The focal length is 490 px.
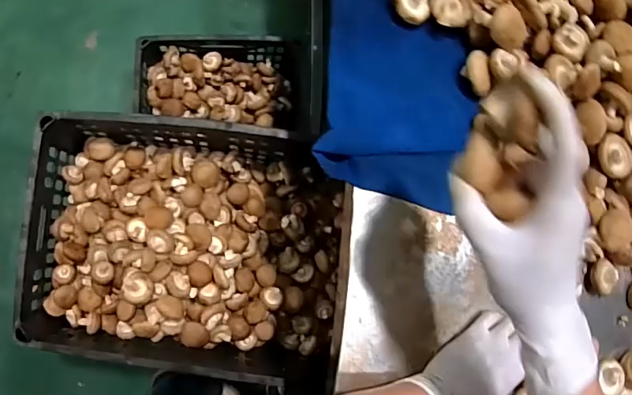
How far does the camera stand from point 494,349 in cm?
42.8

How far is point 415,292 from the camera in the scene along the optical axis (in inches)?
18.15

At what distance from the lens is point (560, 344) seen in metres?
0.263

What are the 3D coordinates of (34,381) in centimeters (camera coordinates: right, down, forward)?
(-78.0, 50.4, 111.8)

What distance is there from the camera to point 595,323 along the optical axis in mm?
518

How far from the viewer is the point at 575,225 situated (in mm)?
260

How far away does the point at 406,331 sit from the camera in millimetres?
460

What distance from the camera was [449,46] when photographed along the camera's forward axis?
48.8cm

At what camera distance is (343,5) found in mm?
471

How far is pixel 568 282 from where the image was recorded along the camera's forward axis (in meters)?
0.262
